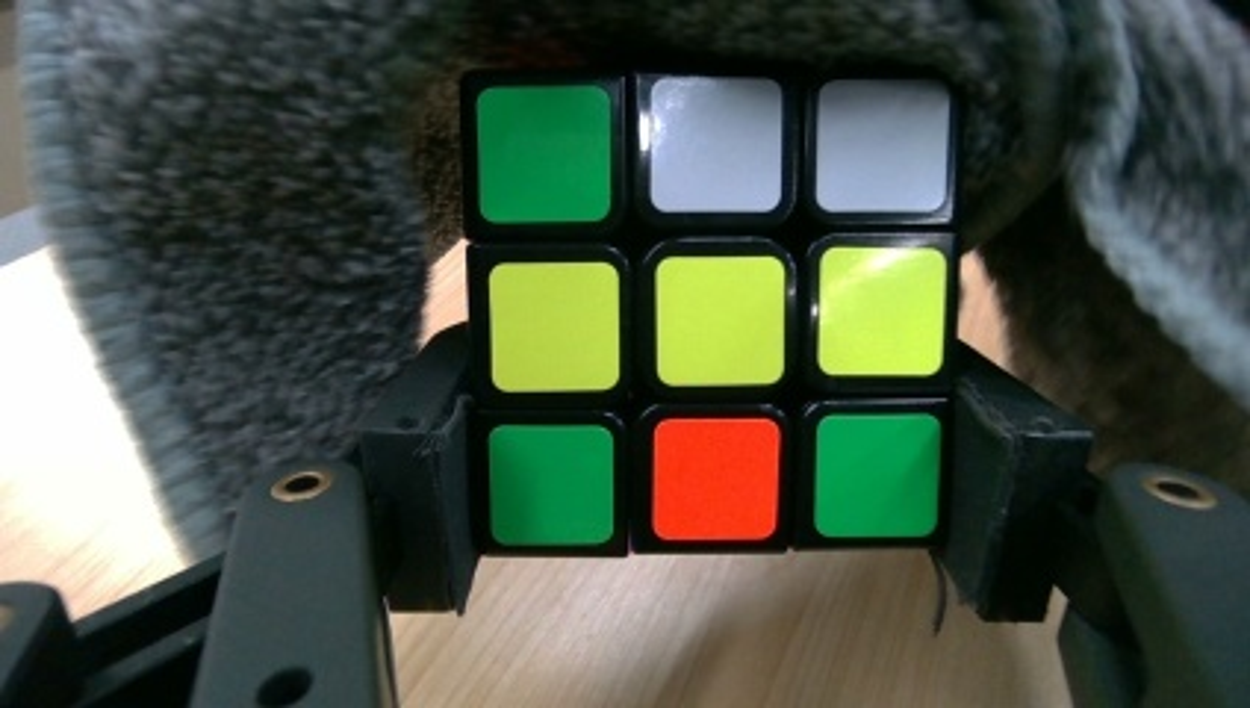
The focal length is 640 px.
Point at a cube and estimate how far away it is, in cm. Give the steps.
Pixel: (709, 476)
Edges: (638, 479), (785, 479)
Span in the image = 785 − 638 = 147 px
True span ≈ 2.0 cm
Distance = focal length × true span ÷ span in the image = 640 × 2.0 ÷ 147 = 8.7 cm
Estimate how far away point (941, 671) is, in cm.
16.6
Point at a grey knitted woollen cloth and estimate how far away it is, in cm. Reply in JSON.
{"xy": [240, 119], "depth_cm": 7.9}
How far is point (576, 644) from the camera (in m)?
0.18
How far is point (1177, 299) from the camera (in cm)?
8.0
